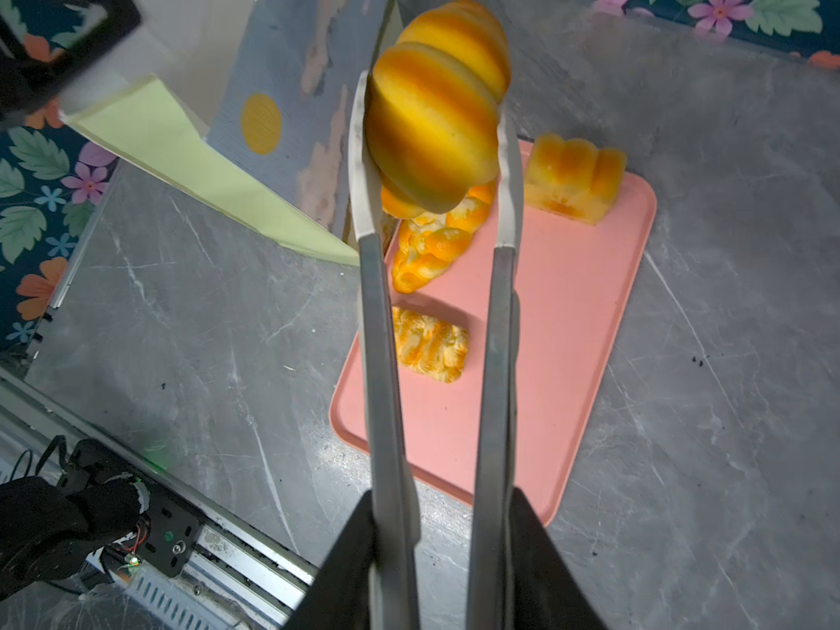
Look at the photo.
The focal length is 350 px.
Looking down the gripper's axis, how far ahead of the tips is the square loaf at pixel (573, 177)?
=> 29.4 centimeters
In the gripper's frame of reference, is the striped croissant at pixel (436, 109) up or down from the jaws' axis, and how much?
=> up: 8.9 centimeters
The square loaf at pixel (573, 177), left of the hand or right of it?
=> right
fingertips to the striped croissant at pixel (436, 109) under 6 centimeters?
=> no
